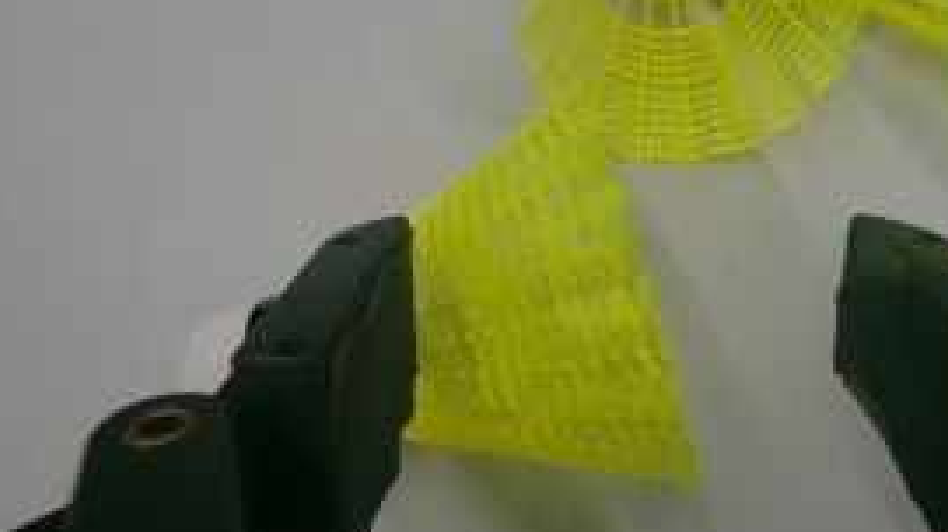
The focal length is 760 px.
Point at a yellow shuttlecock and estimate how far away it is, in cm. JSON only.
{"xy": [543, 386], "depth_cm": 9.4}
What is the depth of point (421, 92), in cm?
17.6
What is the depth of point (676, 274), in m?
0.154
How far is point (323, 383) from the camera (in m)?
0.067
